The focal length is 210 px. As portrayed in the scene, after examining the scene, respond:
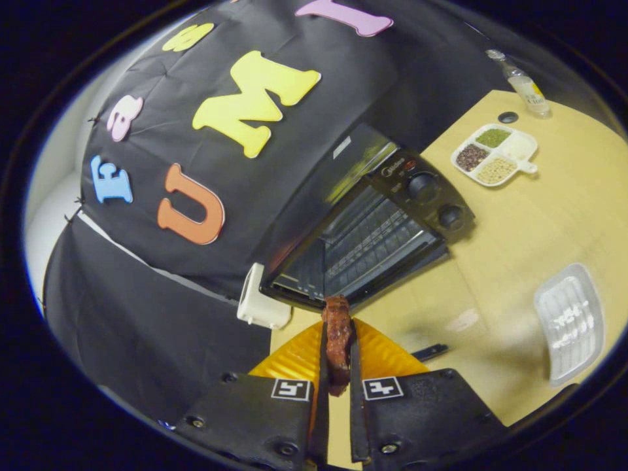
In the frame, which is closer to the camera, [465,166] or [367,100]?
[465,166]

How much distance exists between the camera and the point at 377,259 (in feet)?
1.190

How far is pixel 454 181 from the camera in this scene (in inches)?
13.73

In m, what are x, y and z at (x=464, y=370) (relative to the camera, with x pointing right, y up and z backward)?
(0.178, -0.194, -0.152)

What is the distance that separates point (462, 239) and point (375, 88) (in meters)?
0.517

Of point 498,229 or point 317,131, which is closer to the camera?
point 498,229

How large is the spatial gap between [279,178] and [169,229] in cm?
54.0

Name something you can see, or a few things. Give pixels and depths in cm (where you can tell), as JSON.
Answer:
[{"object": "yellow plate", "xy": [383, 356], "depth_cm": 8.6}, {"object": "toaster oven", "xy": [366, 229], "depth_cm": 43.9}, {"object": "table", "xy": [536, 216]}, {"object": "clear tray", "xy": [569, 320]}, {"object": "food", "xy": [338, 337], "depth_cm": 10.6}]

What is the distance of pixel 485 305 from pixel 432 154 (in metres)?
0.446

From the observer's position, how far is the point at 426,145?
521mm

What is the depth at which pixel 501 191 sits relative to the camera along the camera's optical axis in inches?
9.43

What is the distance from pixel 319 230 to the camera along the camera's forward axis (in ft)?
0.859

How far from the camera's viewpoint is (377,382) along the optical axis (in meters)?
0.062

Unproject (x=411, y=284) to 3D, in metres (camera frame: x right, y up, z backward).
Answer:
(0.165, -0.096, -0.324)

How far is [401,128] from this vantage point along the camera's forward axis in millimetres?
498

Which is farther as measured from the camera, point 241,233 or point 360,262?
point 241,233

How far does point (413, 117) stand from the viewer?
472 mm

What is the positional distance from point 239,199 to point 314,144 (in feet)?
1.036
